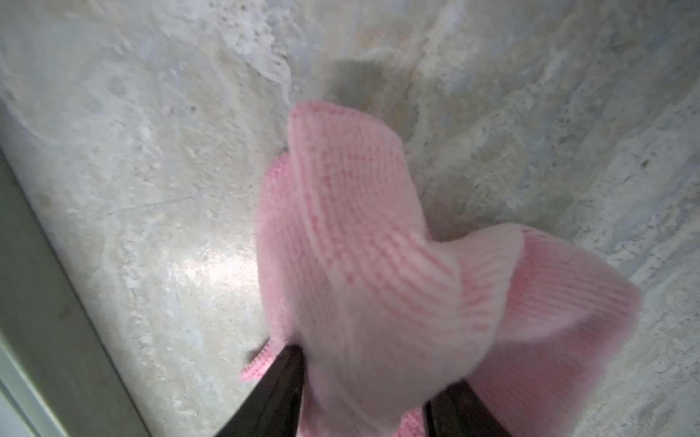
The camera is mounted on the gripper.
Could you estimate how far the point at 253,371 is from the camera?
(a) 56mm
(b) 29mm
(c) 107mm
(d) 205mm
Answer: c
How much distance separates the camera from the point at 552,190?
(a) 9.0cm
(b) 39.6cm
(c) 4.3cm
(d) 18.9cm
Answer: a
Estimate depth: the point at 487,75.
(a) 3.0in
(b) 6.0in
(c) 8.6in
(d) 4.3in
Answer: a
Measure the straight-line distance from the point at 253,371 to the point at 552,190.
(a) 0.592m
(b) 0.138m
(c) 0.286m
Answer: b
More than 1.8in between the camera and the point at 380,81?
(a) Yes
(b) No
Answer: a
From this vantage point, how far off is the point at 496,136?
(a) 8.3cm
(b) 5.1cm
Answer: a
